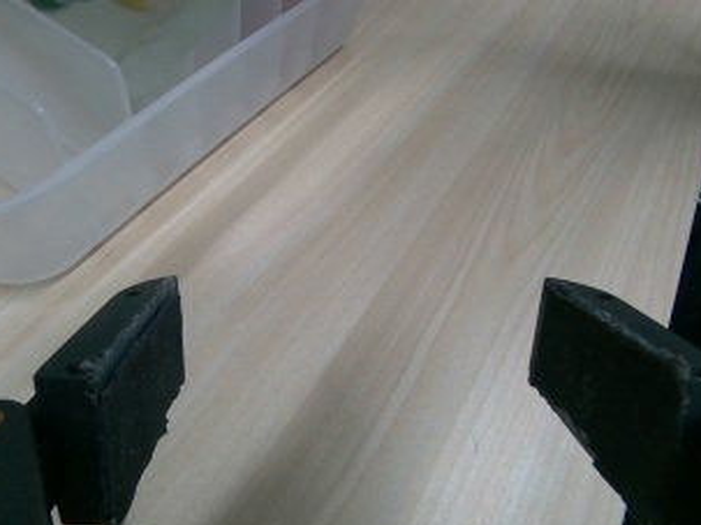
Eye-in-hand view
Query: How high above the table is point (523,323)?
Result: 0 mm.
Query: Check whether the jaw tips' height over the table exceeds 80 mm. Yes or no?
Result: No.
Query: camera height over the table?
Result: 162 mm.
